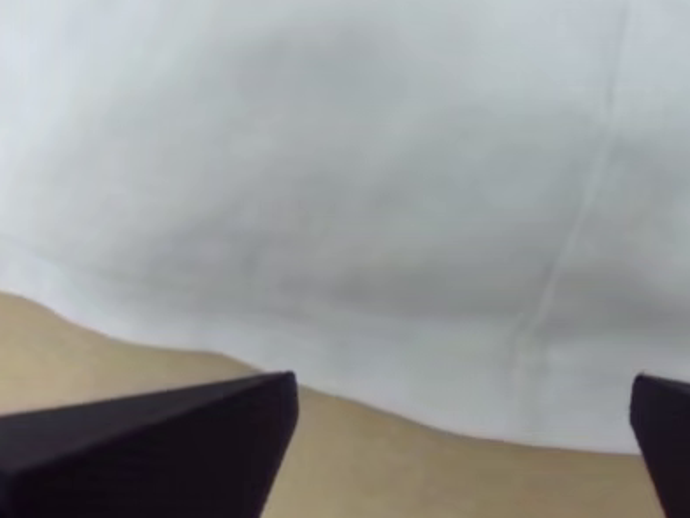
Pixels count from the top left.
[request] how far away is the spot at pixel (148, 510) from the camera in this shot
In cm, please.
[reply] It's 6.8 cm away.
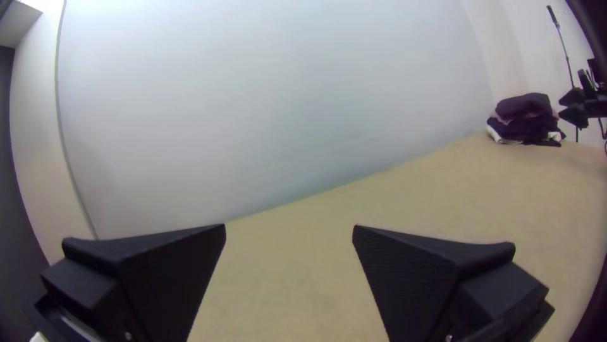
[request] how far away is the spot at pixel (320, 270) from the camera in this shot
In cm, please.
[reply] It's 26.8 cm away.
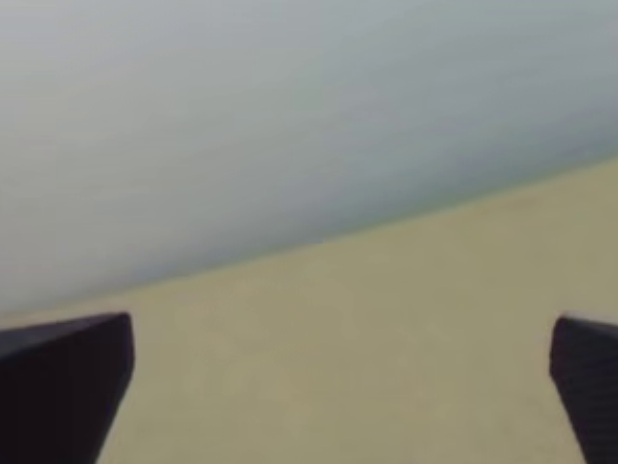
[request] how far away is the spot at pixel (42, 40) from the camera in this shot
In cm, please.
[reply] It's 54.0 cm away.
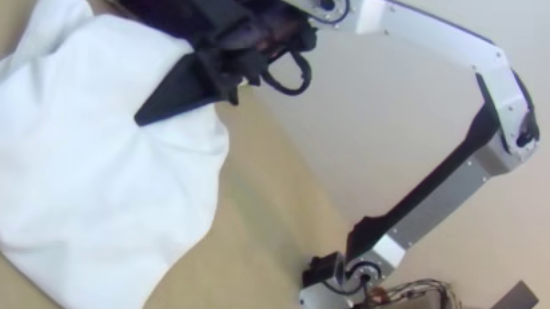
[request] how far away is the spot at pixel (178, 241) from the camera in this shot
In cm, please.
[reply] It's 41.0 cm away.
